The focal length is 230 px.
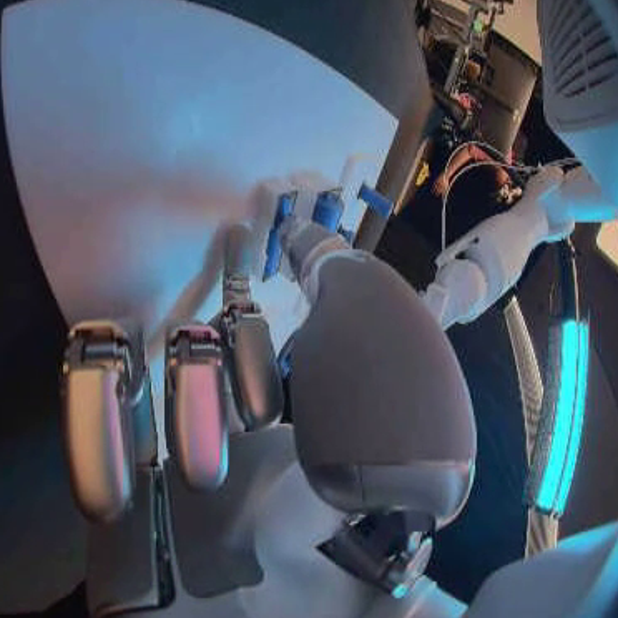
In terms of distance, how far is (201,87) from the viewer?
61 mm

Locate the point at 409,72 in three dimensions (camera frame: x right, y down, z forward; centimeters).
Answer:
(15.1, -25.8, 22.8)

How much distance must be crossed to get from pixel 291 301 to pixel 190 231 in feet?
0.586

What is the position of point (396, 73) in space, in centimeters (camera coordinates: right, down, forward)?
(11.0, -21.4, 19.4)

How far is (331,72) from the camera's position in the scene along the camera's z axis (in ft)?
0.372

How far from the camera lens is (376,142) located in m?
0.237

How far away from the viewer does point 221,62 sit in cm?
6.1

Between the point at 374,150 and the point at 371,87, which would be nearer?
the point at 371,87

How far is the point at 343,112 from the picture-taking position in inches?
5.81

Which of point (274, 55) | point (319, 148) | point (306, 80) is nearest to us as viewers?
point (274, 55)

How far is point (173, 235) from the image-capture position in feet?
0.281

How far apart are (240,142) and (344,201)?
159 millimetres

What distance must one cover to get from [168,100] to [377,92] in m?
0.210

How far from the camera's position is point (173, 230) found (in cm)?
8.4

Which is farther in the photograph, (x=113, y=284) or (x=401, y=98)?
(x=401, y=98)

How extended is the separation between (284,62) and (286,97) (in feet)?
0.053

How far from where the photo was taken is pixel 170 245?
87 millimetres

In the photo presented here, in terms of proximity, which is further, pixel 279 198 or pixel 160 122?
pixel 279 198

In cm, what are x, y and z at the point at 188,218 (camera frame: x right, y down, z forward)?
(-5.4, -3.3, 8.8)

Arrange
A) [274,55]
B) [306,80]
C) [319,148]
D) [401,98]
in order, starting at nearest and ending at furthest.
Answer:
[274,55] < [306,80] < [319,148] < [401,98]

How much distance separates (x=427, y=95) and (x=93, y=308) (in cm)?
61.2

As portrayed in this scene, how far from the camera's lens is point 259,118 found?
0.302ft

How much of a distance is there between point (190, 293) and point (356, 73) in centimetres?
17.7
